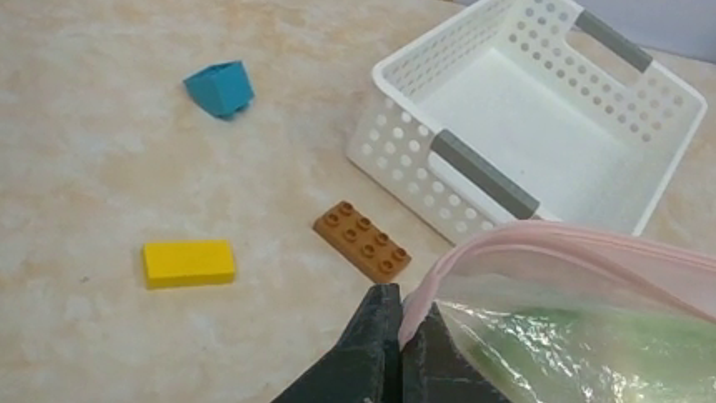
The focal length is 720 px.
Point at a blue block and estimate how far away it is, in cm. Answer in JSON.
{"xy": [222, 92], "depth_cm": 50.6}
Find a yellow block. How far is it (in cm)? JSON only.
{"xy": [182, 262], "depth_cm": 41.6}
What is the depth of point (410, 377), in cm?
10.0
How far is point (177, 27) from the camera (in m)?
0.564
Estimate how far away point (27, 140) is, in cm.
44.2
